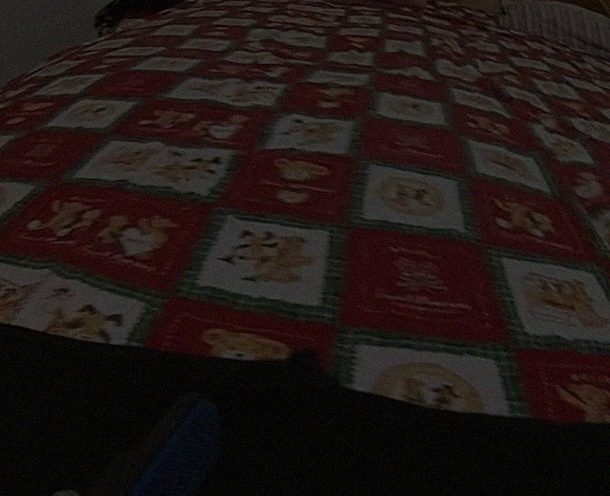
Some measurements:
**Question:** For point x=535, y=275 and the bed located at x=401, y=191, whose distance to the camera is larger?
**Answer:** Farther: the bed located at x=401, y=191

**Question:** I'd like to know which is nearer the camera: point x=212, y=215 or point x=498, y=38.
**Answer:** The nearer one is point x=212, y=215.

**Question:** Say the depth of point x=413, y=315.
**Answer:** Roughly 24.7 centimetres from the viewpoint.

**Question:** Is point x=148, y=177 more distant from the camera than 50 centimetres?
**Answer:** no

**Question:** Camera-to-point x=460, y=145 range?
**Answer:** Its depth is about 42.1 centimetres.

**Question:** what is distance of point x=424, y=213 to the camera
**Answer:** 33.0 centimetres.

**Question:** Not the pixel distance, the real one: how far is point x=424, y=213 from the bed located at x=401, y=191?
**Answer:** About 2.9 centimetres.

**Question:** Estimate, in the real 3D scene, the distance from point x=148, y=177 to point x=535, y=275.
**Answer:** roughly 28.0 centimetres

